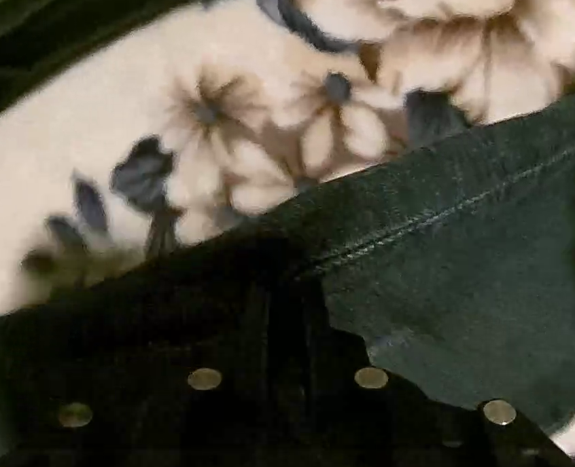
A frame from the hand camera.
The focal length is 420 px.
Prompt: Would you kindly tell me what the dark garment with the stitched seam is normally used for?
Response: It is normally worn as clothing.

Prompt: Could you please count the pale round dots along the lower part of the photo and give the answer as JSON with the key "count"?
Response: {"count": 4}

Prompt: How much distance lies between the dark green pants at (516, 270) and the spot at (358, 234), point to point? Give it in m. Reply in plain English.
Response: The distance of the dark green pants at (516, 270) from the spot at (358, 234) is about 0.090 meters.

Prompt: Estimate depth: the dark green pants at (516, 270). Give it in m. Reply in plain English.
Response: The depth of the dark green pants at (516, 270) is 0.187 meters.

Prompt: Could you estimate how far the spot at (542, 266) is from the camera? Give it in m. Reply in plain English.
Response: The spot at (542, 266) is at a depth of 0.189 meters.

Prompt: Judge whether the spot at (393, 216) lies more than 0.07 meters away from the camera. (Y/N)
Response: Y.

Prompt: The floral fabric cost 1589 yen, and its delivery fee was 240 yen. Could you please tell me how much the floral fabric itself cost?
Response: The floral fabric cost 1589 yen.

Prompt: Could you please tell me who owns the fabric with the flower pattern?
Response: Can't tell from the photo.

